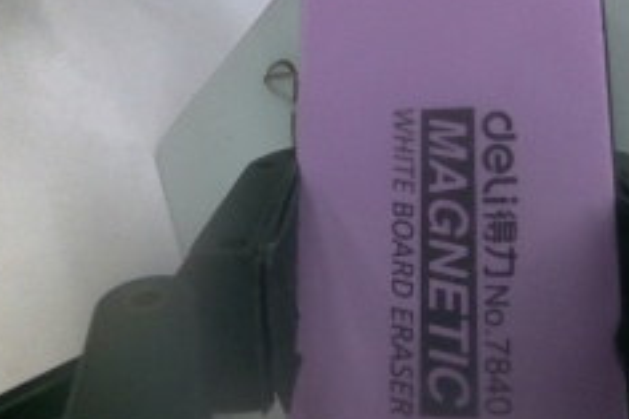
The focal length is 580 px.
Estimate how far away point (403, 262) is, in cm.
7.9
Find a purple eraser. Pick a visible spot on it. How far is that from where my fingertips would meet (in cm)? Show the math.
Where the fingertips would meet: pixel (442, 190), depth ~ 11.2 cm
Purple eraser: pixel (462, 382), depth ~ 7.4 cm
Ahead = object depth - fingertip depth = 7.4 - 11.2 = -3.8 cm
Right of the fingertips ~ 0.0 cm
Down from the fingertips ~ 2.3 cm
Straight-line distance = sqrt(ahead**2 + right**2 + down**2) = sqrt((-3.8)**2 + 0.0**2 + 2.3**2) = 4.4 cm
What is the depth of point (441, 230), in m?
0.08
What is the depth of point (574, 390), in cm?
7.3
